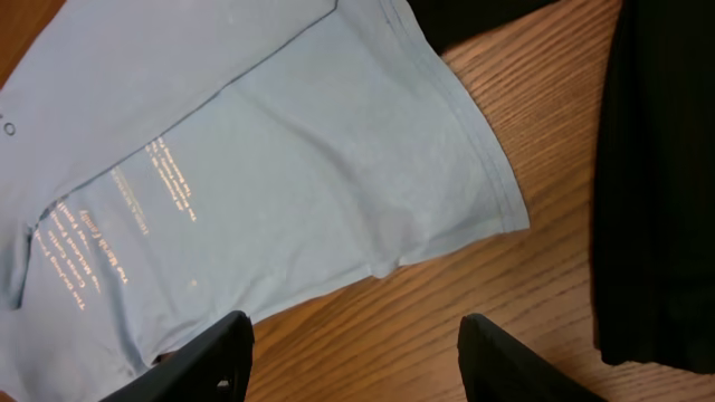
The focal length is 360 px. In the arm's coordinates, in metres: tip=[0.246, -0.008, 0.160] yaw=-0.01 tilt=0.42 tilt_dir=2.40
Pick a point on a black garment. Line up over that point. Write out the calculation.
Black garment: pixel (654, 202)
Spot straight below the gripper: (431, 214)
Offset right in the picture ≈ 0.123 m
Offset up in the picture ≈ 0.016 m
Picture right, in the arm's axes = (cos(yaw), sin(yaw)) = (cos(-0.01), sin(-0.01)) = (1.000, -0.010)
Picture up, in the arm's axes = (-sin(yaw), cos(yaw)) = (0.010, 1.000)
Move = offset right × picture right + offset up × picture up = 0.123 × (1.000, -0.010) + 0.016 × (0.010, 1.000) = (0.123, 0.015) m
New position = tip + move = (0.246, -0.008) + (0.123, 0.015) = (0.369, 0.007) m
Length of the move = √(0.123² + 0.015²) = 0.124 m
Lined up before moving (within 0.02 m)? 0.124 ≥ 0.02, so no
